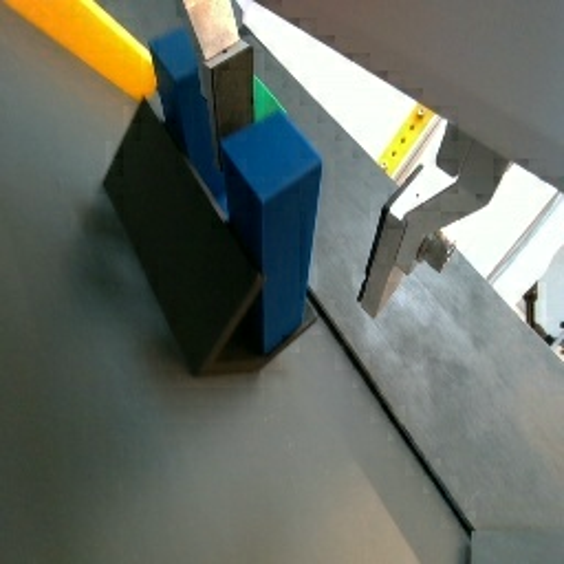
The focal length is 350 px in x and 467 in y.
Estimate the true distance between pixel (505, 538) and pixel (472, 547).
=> Around 3.7 cm.
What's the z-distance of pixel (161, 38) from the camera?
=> Depth: 17.0 cm.
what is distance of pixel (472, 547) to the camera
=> Close to 25.7 cm.
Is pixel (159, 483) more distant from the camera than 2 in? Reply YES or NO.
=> YES
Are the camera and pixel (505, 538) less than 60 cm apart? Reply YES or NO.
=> YES
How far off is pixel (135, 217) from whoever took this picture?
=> Estimated at 19.3 cm.
